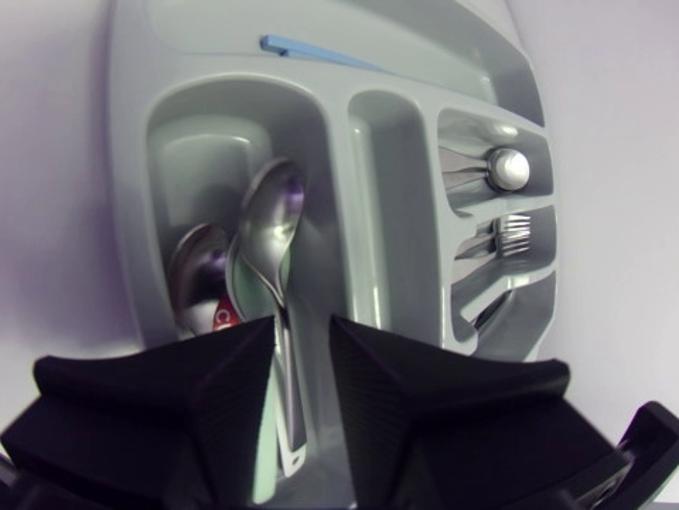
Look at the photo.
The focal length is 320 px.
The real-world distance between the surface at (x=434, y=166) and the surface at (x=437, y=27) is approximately one hundred forty-two millimetres.
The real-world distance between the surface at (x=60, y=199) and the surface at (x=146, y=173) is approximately forty-four millimetres.
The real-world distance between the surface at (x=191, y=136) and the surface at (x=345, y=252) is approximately sixty-nine millimetres.
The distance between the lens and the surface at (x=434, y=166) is one hundred twenty-nine millimetres.
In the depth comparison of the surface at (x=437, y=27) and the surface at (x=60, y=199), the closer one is the surface at (x=60, y=199).
